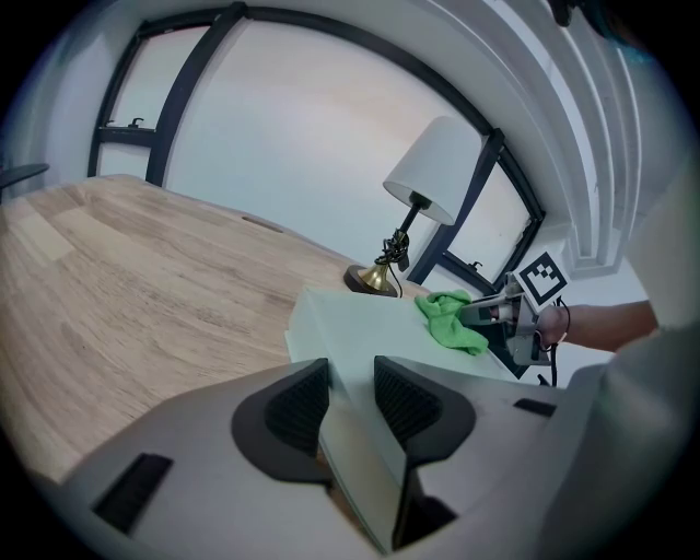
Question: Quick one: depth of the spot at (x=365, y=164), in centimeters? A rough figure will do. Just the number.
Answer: 70

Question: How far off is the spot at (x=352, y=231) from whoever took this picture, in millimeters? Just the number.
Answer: 843

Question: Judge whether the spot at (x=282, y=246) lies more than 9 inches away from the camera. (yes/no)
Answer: yes

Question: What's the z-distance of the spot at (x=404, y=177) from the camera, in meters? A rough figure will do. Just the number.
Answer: 0.24

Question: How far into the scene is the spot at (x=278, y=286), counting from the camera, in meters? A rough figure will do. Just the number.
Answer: 0.23

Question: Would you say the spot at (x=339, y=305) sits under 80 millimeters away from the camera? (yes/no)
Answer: no

